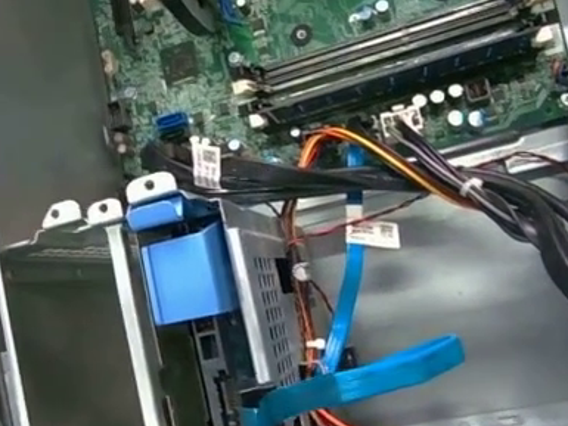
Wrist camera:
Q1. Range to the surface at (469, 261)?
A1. 31.9 centimetres.

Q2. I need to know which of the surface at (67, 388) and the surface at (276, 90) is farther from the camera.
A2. I think the surface at (276, 90).

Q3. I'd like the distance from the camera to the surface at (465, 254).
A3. I'd estimate 32.0 centimetres.

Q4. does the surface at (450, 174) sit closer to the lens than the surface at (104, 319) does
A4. Yes

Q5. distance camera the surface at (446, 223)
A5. The surface at (446, 223) sits about 32.3 centimetres away.

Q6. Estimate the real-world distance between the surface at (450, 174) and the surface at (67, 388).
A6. That's roughly 18.6 centimetres.

